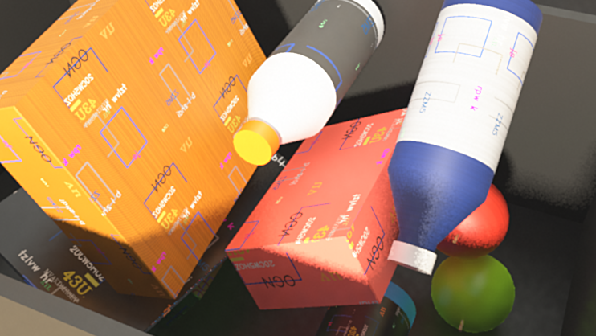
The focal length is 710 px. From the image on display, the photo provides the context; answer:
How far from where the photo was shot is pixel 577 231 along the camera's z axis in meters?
0.692

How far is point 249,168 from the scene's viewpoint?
21.88 inches

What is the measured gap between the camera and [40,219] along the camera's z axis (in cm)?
53.8

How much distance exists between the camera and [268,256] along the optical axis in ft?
1.596

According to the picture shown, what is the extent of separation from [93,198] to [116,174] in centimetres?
2.3

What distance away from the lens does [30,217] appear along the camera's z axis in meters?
0.537

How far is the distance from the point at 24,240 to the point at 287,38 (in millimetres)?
254

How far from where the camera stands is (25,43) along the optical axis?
73.6cm

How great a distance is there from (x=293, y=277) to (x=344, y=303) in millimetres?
38

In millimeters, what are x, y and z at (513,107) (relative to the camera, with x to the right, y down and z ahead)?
(145, -41, 483)

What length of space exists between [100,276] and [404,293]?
238 millimetres

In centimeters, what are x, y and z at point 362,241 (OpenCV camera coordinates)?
(4.2, 4.8, 46.4)

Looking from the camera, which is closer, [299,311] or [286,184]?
[286,184]

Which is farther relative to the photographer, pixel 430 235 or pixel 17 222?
pixel 17 222

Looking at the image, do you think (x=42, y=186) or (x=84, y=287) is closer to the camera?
(x=42, y=186)

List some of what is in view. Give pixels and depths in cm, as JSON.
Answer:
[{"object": "bottle", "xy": [459, 116], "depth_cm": 46.2}, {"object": "box", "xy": [325, 221], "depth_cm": 47.5}]

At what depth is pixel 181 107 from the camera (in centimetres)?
49.7

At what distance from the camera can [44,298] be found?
382 millimetres
